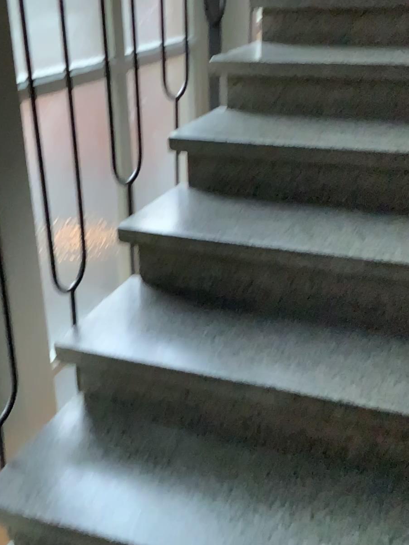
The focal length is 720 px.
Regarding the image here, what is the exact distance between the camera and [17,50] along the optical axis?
168 centimetres

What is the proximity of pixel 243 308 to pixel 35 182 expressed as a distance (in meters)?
0.57

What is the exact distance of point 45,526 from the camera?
1320 mm

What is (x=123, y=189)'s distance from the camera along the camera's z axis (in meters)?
2.56

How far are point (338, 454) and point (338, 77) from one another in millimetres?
1137

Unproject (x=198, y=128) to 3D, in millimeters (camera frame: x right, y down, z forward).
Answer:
(-17, -428, 2128)

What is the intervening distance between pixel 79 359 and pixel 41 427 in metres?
0.47

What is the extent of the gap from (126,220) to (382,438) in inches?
33.5

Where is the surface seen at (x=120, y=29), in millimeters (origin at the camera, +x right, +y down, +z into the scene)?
(-285, -822, 2410)

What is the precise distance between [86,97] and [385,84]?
97 centimetres

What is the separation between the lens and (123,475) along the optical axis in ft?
4.69

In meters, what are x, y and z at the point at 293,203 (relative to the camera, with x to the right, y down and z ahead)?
(0.23, -0.18, 1.89)

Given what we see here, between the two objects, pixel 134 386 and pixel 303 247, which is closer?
pixel 134 386

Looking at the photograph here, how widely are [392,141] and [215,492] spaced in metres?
1.03

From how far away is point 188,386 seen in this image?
4.89ft

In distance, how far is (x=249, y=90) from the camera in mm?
2180

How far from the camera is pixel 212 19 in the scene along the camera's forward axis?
2.82 m

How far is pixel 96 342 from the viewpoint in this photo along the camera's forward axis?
1570 millimetres

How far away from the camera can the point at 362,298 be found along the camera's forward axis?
5.29ft
